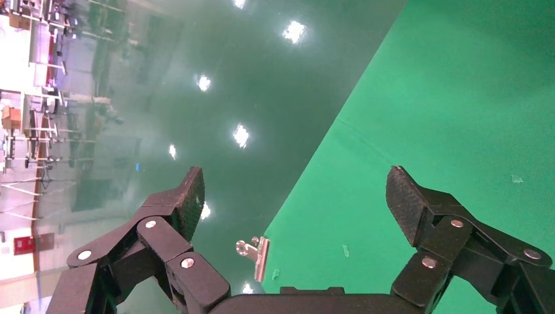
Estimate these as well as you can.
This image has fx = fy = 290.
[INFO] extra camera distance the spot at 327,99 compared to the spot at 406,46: 7.5 centimeters
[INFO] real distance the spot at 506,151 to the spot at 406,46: 14.4 centimeters
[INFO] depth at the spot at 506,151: 25.0 centimeters
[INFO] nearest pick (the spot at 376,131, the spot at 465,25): the spot at 465,25
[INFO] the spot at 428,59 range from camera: 29.2 centimeters
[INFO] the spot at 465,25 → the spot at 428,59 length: 4.1 centimeters
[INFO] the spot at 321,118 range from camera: 39.2 centimeters
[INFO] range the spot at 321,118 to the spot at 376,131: 8.5 centimeters
